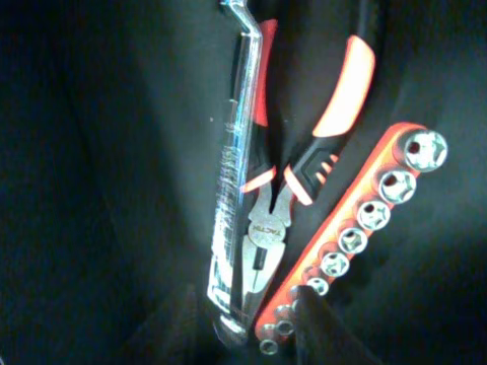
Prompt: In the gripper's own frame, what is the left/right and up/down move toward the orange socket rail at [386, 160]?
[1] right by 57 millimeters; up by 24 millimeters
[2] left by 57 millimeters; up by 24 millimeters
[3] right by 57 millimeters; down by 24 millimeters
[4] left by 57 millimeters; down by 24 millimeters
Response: 1

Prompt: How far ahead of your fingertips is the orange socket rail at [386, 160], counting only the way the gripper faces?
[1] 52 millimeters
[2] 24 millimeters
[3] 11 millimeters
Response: 1

